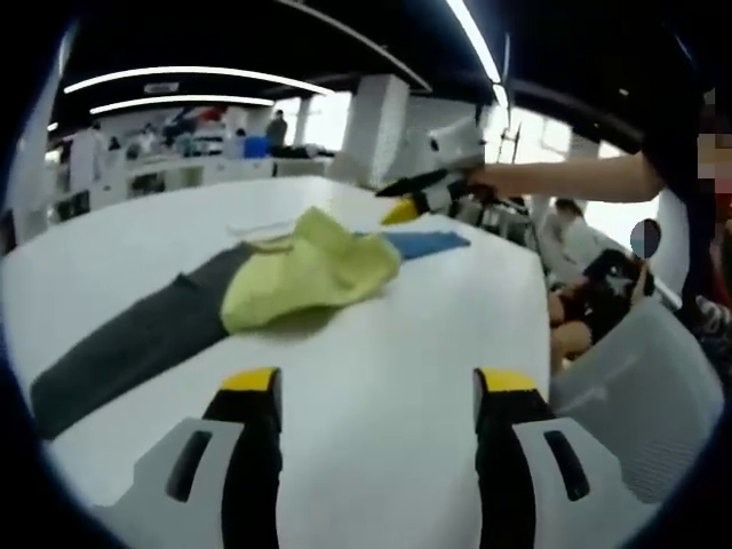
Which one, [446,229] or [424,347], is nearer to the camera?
[424,347]

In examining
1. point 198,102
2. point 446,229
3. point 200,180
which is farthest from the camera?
point 198,102

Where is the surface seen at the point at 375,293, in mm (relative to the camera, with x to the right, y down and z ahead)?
(0, 33, 335)

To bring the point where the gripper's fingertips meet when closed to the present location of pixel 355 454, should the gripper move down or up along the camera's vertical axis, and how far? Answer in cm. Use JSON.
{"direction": "down", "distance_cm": 8.1}

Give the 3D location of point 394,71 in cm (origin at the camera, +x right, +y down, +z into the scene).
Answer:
(34.5, -374.1, 347.6)

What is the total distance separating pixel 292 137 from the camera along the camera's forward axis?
5192 millimetres

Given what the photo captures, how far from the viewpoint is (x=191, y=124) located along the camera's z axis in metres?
3.58

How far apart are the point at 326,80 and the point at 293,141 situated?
5.799 feet

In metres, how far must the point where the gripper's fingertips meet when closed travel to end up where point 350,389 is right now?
0.09

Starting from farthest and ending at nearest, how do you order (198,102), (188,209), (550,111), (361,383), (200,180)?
(198,102) → (550,111) → (200,180) → (188,209) → (361,383)

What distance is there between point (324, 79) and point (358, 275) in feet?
18.86

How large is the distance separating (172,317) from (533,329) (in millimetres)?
491

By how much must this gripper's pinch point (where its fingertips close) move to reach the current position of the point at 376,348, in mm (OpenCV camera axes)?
(4, 31, 118)

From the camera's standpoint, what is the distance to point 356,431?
0.15 meters

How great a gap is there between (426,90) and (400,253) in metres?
5.26

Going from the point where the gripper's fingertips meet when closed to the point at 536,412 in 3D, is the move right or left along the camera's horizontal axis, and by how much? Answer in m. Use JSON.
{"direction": "right", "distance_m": 0.062}

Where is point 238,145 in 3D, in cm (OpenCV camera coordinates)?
(-158.6, -142.5, 222.3)

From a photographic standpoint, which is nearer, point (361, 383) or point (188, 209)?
point (361, 383)

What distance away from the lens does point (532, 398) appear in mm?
72

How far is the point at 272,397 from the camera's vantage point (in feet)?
0.26

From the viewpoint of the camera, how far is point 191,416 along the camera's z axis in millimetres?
119

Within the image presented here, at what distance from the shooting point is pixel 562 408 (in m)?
0.18

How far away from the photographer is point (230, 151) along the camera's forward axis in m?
2.27

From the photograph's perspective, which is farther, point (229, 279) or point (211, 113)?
point (211, 113)

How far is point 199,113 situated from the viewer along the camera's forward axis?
3638 millimetres

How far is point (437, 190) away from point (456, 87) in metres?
5.19

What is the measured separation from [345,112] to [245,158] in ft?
10.27
